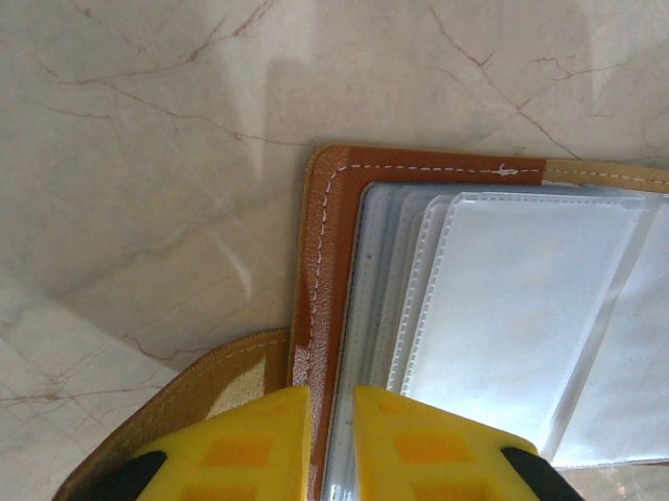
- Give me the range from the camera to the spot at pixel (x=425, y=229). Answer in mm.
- Estimated at 84 mm.
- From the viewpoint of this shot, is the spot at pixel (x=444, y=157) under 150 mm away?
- yes
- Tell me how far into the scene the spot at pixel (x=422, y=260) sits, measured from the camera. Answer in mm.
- About 86 mm from the camera.
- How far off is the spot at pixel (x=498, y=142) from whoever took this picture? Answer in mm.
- It's roughly 92 mm from the lens.
